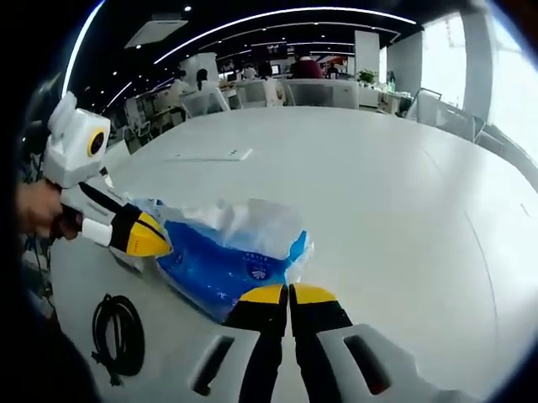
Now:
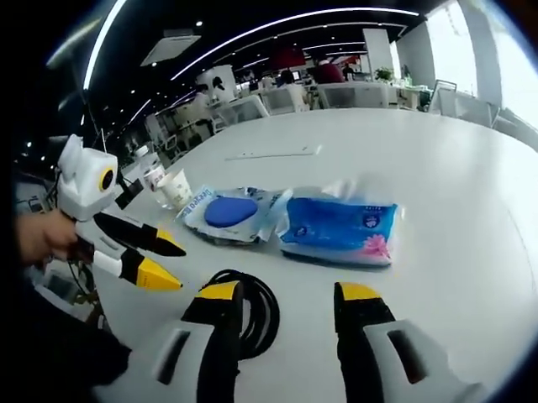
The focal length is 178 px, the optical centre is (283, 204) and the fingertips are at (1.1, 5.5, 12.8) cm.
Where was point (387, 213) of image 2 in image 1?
[280, 267]
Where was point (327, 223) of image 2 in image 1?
[199, 259]
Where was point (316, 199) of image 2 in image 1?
[193, 227]
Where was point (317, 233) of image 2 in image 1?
[186, 267]
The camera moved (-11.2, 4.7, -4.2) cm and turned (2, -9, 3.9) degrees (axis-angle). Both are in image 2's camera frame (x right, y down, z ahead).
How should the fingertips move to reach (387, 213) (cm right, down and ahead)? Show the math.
Same point in image 1: (280, 267)
Lens distortion: too large to triangulate
Estimated depth ≈ 18.4 cm
Right of the camera ≈ 12.1 cm
Down from the camera ≈ 1.1 cm
Offset = (right, down, depth) - fingertips = (12.1, 1.1, 18.4) - (1.1, 5.5, 12.8) = (11.0, -4.4, 5.6) cm
Would the fingertips close on that exact spot? no
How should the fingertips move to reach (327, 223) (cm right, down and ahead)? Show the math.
Same point in image 1: (199, 259)
Lens distortion: too large to triangulate
Estimated depth ≈ 21.2 cm
Right of the camera = (x - centre x) × depth / focal length = (327 - 283) × 21.2 / 178 = 5.2 cm
Down from the camera = (y - centre y) × depth / focal length = (223 - 204) × 21.2 / 178 = 2.3 cm
Offset = (right, down, depth) - fingertips = (5.2, 2.3, 21.2) - (1.1, 5.5, 12.8) = (4.1, -3.2, 8.4) cm
Would the fingertips close on that exact spot? no
